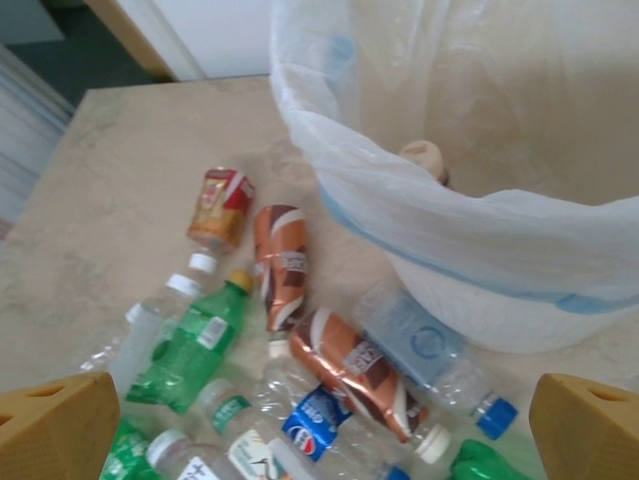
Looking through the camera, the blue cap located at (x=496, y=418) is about 33cm away.
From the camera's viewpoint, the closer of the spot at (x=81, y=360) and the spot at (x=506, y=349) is the spot at (x=506, y=349).
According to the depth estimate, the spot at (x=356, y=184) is 16cm from the camera.
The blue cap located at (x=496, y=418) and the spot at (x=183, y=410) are 29cm apart.
